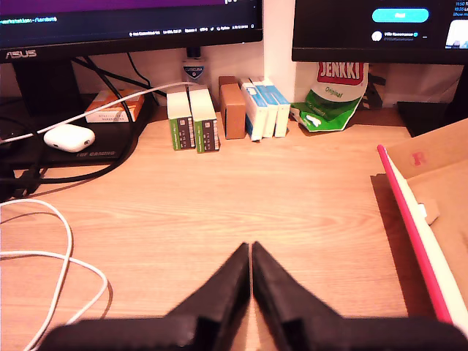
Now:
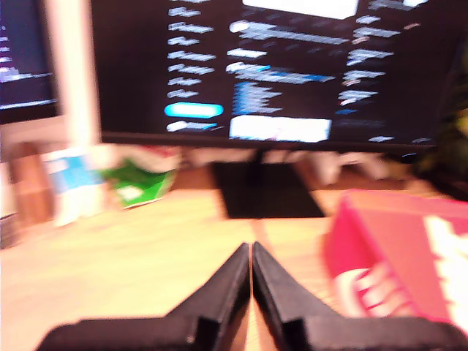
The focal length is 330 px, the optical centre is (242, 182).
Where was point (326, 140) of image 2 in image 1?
out of view
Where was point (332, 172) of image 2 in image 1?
out of view
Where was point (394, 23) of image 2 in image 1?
out of view
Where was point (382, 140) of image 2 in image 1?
out of view
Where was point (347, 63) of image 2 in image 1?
out of view
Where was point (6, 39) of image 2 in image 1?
out of view
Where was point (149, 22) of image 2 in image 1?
out of view
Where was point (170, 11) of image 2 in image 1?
out of view
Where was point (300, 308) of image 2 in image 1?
on the gripper
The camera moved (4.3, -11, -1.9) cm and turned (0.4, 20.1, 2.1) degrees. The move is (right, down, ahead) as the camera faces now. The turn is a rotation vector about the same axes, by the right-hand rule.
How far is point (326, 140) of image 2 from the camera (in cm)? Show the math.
In image 1: out of view, so can't triangulate
Depth ≈ 51.9 cm
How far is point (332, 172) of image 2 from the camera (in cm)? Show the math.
In image 1: out of view, so can't triangulate
Depth ≈ 68.8 cm
